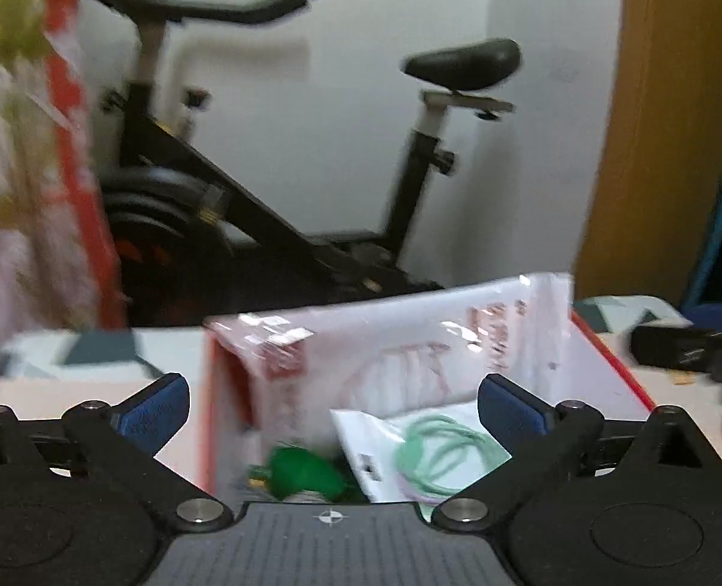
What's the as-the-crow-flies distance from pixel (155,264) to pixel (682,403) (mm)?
946 millimetres
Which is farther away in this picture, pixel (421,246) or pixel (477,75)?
Pixel (421,246)
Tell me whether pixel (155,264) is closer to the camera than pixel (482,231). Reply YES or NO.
YES
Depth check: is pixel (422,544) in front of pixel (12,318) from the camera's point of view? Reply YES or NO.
YES
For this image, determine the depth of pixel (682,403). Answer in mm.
427 millimetres
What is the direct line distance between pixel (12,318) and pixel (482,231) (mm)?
1085 millimetres
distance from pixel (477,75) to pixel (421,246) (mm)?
629 millimetres
